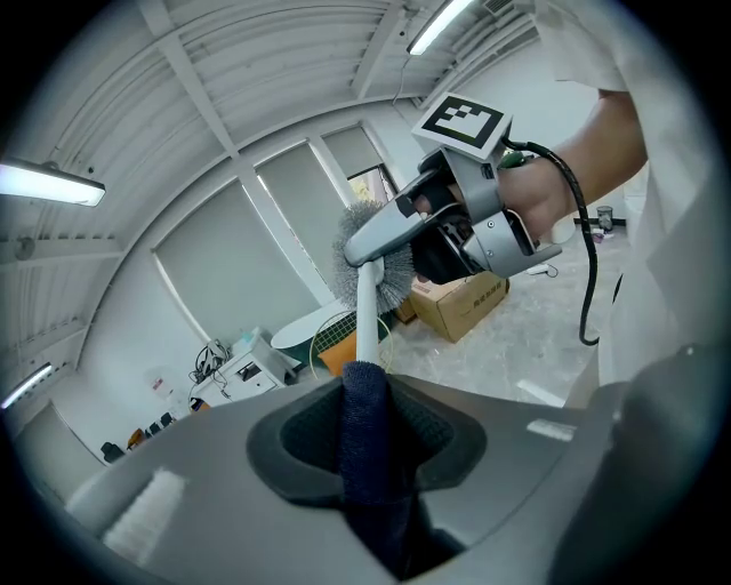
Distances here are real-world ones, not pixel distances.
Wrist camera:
The vector from the spot at column 513, row 321 to the spot at column 367, row 312 has a length of 1.6m.
The vector from the spot at column 426, row 335 to the spot at column 227, row 331 has a length of 2.3m.
The vector from the spot at column 263, row 178 to the spot at column 474, row 194 has a length of 2.5m.
By my estimate, the spot at column 263, row 178 is 1.7m from the camera.
Between the spot at column 513, row 321 and the spot at column 474, row 194, the object deeper in the scene is the spot at column 513, row 321.
